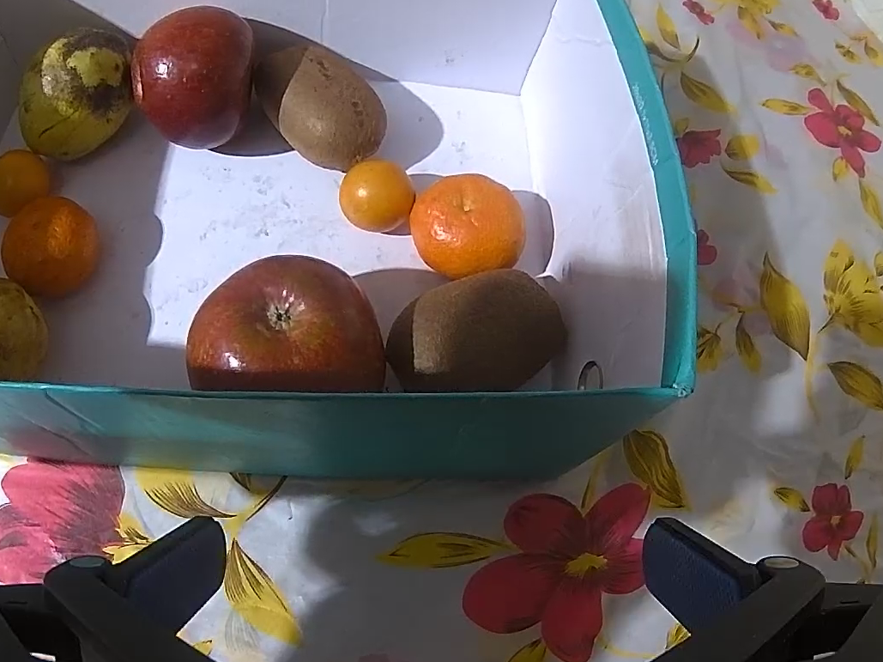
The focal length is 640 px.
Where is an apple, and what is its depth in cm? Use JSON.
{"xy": [287, 323], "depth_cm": 19.8}
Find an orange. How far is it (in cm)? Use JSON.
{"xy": [468, 218], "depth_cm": 24.1}
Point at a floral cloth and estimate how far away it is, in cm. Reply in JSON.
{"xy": [873, 416], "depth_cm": 27.8}
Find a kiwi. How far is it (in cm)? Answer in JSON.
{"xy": [487, 331], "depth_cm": 22.4}
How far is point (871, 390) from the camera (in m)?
0.283
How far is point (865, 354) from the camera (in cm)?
29.0
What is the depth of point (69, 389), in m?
0.127
